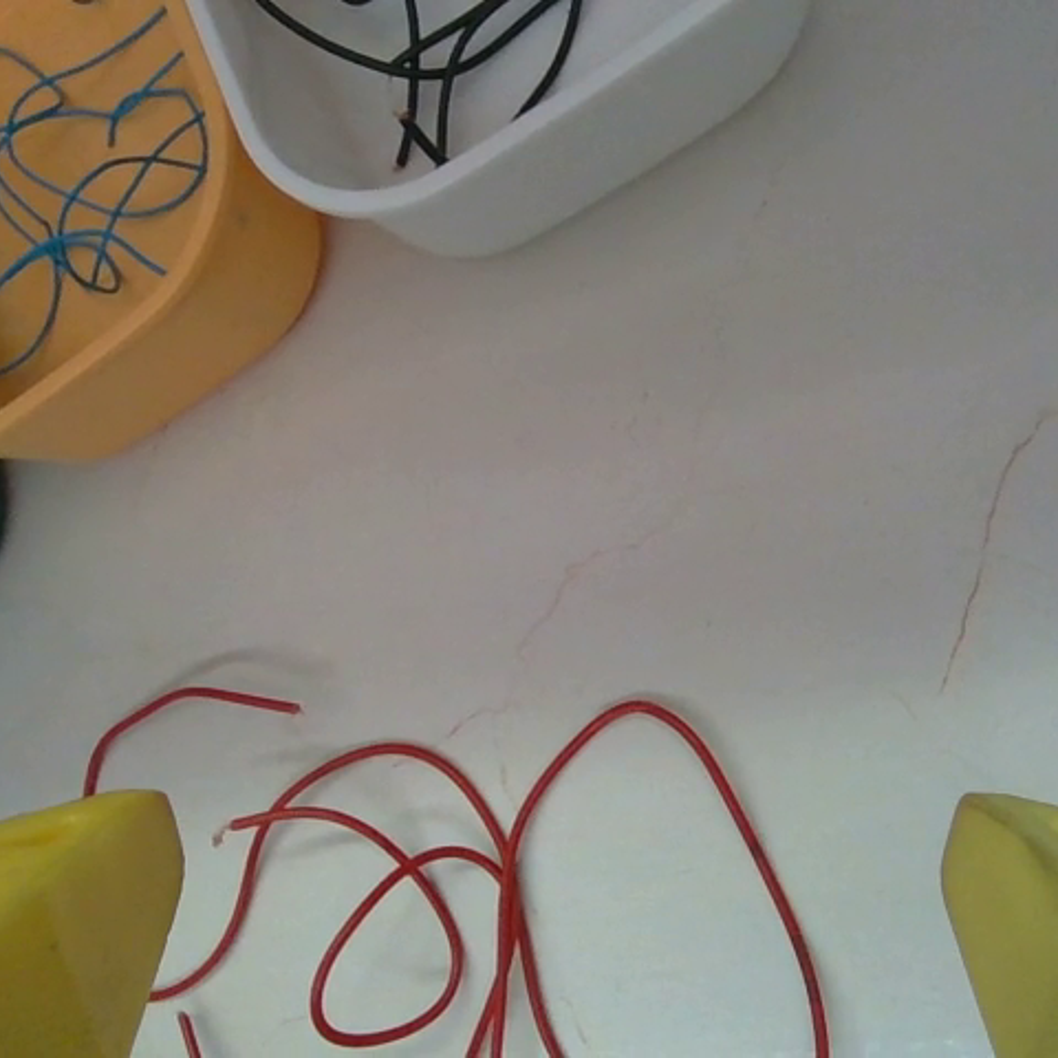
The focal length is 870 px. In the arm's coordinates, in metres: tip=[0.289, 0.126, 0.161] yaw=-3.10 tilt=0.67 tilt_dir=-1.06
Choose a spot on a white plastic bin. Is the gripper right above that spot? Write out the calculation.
White plastic bin: at (660, 71)
Spot straight below the gripper: (744, 717)
Gap right in the picture ≈ -0.008 m
Gap up in the picture ≈ 0.149 m
Picture right, in the arm's axes = (cos(yaw), sin(yaw)) = (cos(-3.10), sin(-3.10)) = (-0.999, -0.042)
Picture up, in the arm's axes = (-sin(yaw), cos(yaw)) = (0.042, -0.999)
Move = gap right · picture right + gap up · picture up = -0.008 · (-0.999, -0.042) + 0.149 · (0.042, -0.999) = (0.014, -0.149) m
New position = tip + move = (0.289, 0.126) + (0.014, -0.149) = (0.303, -0.023) m
Length of the move = √(0.014² + (-0.149)²) = 0.150 m
Lined up (within 0.02 m)? 0.150 ≥ 0.02, so no
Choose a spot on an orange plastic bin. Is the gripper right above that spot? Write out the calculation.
Orange plastic bin: at (126, 358)
Spot straight below the gripper: (744, 717)
Gap right in the picture ≈ -0.162 m
Gap up in the picture ≈ 0.099 m
Picture right, in the arm's axes = (cos(yaw), sin(yaw)) = (cos(-3.10), sin(-3.10)) = (-0.999, -0.042)
Picture up, in the arm's axes = (-sin(yaw), cos(yaw)) = (0.042, -0.999)
Move = gap right · picture right + gap up · picture up = -0.162 · (-0.999, -0.042) + 0.099 · (0.042, -0.999) = (0.166, -0.092) m
New position = tip + move = (0.289, 0.126) + (0.166, -0.092) = (0.455, 0.034) m
Length of the move = √(0.166² + (-0.092)²) = 0.190 m
Lined up (within 0.02 m)? 0.190 ≥ 0.02, so no
